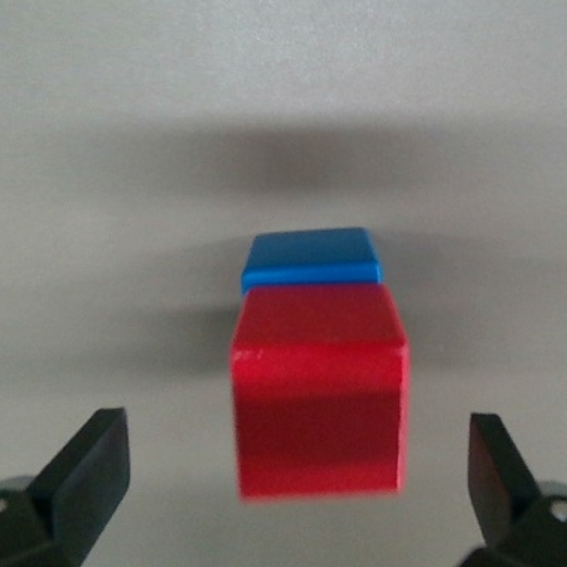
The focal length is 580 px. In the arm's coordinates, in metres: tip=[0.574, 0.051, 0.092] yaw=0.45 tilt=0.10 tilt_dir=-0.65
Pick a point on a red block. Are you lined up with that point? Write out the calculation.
Red block: at (319, 407)
Spot straight below the gripper: (303, 425)
Offset right in the picture ~ 0.004 m
Offset up in the picture ~ 0.005 m
Picture right, in the arm's axes = (cos(yaw), sin(yaw)) = (cos(0.45), sin(0.45)) = (0.900, 0.435)
Picture up, in the arm's axes = (-sin(yaw), cos(yaw)) = (-0.435, 0.900)
Move = offset right * picture right + offset up * picture up = 0.004 * (0.900, 0.435) + 0.005 * (-0.435, 0.900) = (0.001, 0.006) m
New position = tip + move = (0.574, 0.051) + (0.001, 0.006) = (0.575, 0.057) m
Length of the move = sqrt(0.001**2 + 0.006**2) = 0.006 m
Lined up (within 0.02 m)? 0.006 < 0.02, so yes
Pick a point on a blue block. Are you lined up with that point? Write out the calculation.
Blue block: at (311, 258)
Spot straight below the gripper: (303, 425)
Offset right in the picture ~ 0.003 m
Offset up in the picture ~ 0.032 m
Picture right, in the arm's axes = (cos(yaw), sin(yaw)) = (cos(0.45), sin(0.45)) = (0.900, 0.435)
Picture up, in the arm's axes = (-sin(yaw), cos(yaw)) = (-0.435, 0.900)
Move = offset right * picture right + offset up * picture up = 0.003 * (0.900, 0.435) + 0.032 * (-0.435, 0.900) = (-0.011, 0.030) m
New position = tip + move = (0.574, 0.051) + (-0.011, 0.030) = (0.563, 0.081) m
Length of the move = sqrt((-0.011)**2 + 0.030**2) = 0.032 m
Lined up (within 0.02 m)? 0.032 >= 0.02, so no
